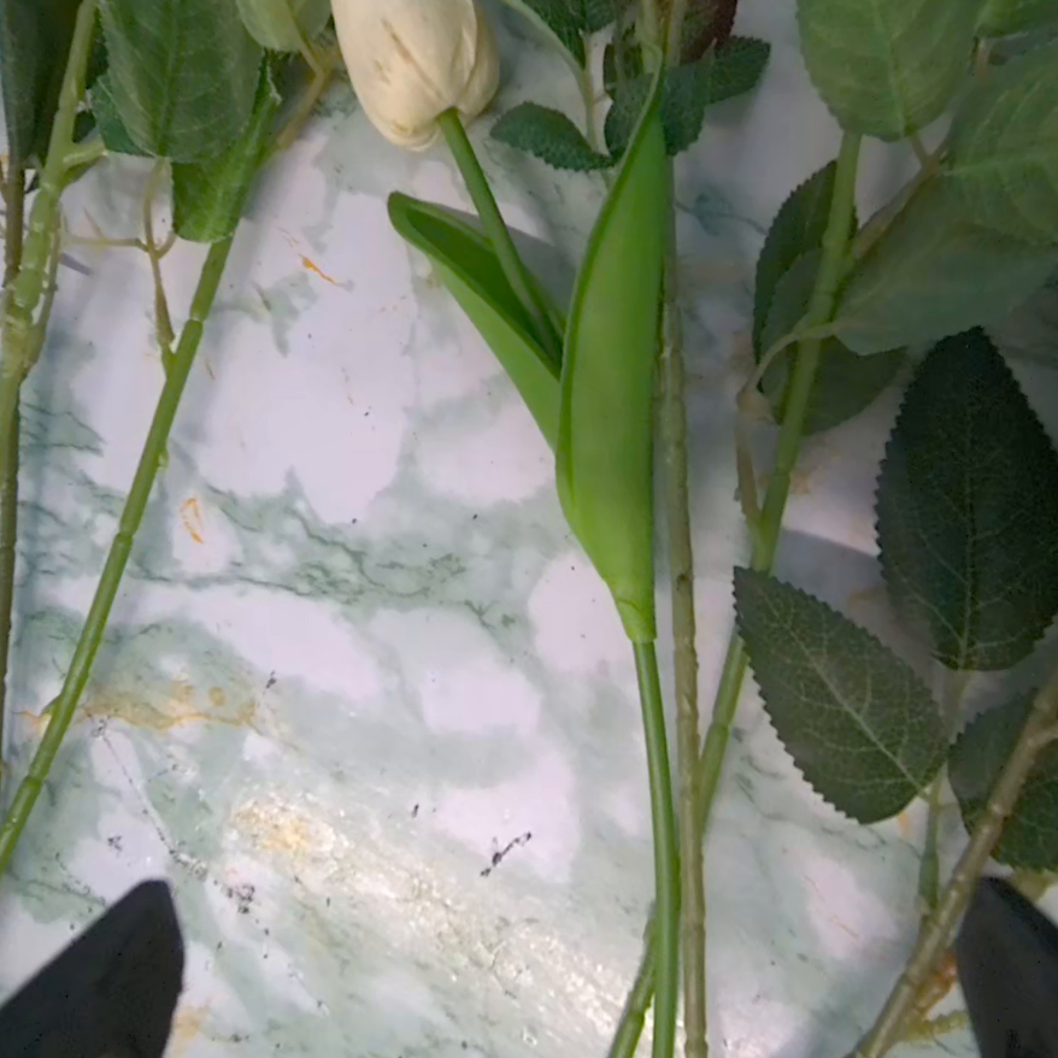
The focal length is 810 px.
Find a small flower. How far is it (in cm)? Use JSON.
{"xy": [410, 25], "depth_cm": 18.0}
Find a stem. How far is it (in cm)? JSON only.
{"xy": [1052, 718], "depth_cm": 16.0}
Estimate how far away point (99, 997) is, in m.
0.09
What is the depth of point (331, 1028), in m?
0.20
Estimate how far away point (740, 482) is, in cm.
18.9
